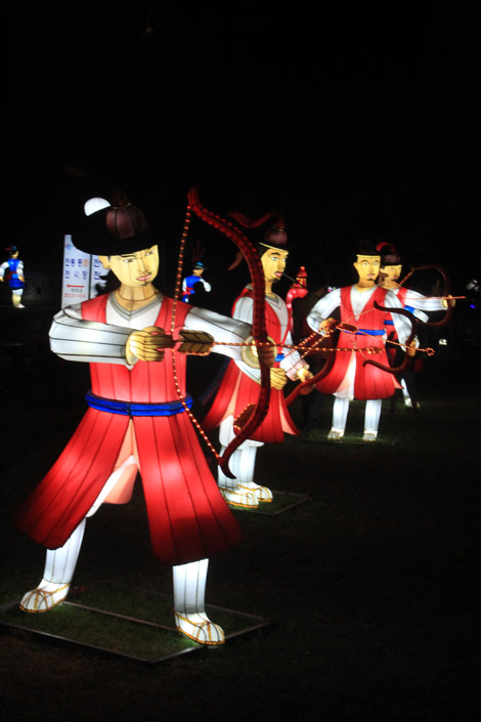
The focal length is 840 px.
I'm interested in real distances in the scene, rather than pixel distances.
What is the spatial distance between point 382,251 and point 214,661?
6.04m

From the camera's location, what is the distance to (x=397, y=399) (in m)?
11.2

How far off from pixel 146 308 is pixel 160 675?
1.44 meters

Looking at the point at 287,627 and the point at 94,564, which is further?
the point at 94,564

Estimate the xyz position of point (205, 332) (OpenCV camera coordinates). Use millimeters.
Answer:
(-147, -119, 3492)

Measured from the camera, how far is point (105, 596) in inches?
153

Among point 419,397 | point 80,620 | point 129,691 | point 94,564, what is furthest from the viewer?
point 419,397

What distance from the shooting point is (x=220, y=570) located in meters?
4.30

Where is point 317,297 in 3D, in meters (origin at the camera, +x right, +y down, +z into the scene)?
(0.81, -0.66, 8.73)

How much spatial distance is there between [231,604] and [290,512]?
1593 millimetres

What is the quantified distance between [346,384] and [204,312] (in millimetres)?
4414

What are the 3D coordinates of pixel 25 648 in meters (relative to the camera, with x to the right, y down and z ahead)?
(-0.85, 1.13, 3.29)

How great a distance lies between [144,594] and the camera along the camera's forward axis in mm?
3900

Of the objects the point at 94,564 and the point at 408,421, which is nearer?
the point at 94,564

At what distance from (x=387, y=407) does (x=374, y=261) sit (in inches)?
134

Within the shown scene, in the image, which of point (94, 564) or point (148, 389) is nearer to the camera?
point (148, 389)

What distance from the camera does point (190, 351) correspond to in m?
3.27

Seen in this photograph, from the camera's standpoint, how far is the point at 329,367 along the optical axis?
15.2 feet

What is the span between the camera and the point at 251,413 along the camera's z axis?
11.0 ft

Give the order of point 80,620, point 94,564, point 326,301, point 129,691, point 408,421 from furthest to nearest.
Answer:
point 408,421 > point 326,301 > point 94,564 > point 80,620 > point 129,691

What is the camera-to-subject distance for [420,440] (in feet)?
26.7

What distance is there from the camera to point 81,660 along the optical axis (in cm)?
322

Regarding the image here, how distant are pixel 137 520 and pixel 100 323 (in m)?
2.14
